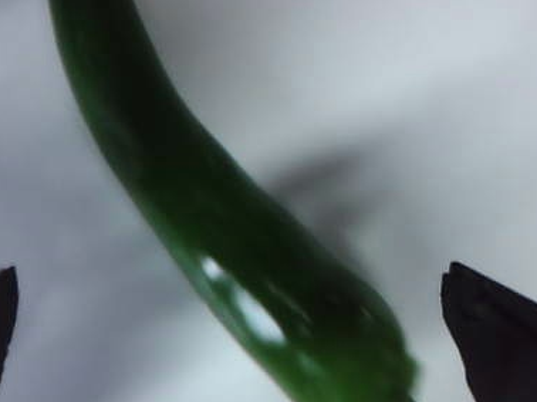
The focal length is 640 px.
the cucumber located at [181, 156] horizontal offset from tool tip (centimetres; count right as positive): -1.1
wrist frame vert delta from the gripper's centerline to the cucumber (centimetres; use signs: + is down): -2.3
